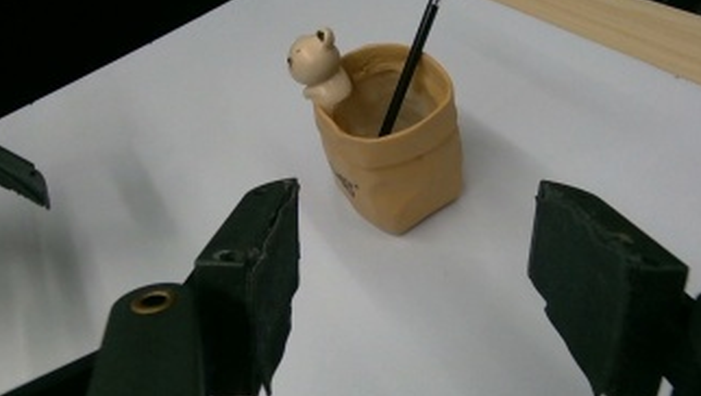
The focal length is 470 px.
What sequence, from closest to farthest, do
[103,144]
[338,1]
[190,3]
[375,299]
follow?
[375,299] < [103,144] < [338,1] < [190,3]

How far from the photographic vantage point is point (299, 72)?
23.1 cm

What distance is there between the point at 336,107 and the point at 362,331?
0.373ft

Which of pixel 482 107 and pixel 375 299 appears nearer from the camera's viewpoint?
pixel 375 299

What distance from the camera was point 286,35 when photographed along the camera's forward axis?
43.5 cm

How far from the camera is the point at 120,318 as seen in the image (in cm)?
6.5

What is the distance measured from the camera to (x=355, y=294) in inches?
9.85

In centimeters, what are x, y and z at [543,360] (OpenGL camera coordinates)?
(8.4, -7.1, -20.6)

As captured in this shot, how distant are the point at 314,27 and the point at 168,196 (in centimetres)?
20.8

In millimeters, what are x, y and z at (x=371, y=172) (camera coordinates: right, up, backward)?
(10, 12, -228)

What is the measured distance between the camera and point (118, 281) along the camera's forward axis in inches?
11.85

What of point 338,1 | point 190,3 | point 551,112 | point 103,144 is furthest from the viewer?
point 190,3

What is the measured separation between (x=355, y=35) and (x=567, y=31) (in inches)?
6.72

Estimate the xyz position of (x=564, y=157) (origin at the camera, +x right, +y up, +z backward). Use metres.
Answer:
(0.125, 0.024, -0.271)

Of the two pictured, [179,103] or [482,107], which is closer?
[482,107]

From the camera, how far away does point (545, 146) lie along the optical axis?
27.9 centimetres

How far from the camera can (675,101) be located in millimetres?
278

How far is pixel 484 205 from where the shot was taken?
264 millimetres

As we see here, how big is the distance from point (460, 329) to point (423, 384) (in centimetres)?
3.0

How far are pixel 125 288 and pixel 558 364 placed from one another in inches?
9.71

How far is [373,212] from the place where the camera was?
25.2cm

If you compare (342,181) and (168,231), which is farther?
(168,231)
